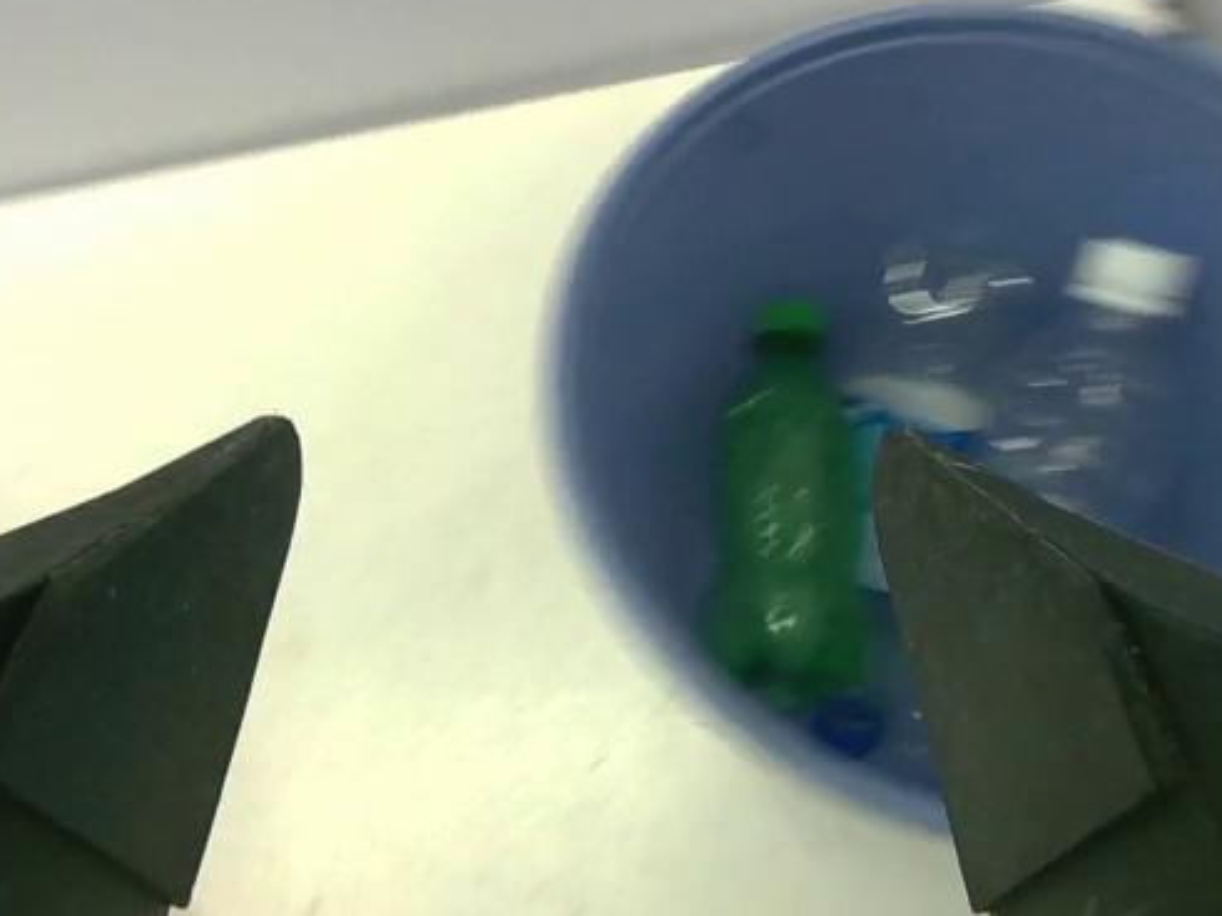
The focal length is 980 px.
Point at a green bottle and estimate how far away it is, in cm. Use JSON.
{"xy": [785, 616], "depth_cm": 36.0}
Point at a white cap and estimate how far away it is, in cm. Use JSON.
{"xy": [1126, 275], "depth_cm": 32.8}
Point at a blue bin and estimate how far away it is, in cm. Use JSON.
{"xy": [1021, 130], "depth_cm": 33.7}
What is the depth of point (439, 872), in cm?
46.7
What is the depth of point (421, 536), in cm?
54.7
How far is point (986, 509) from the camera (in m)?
0.105
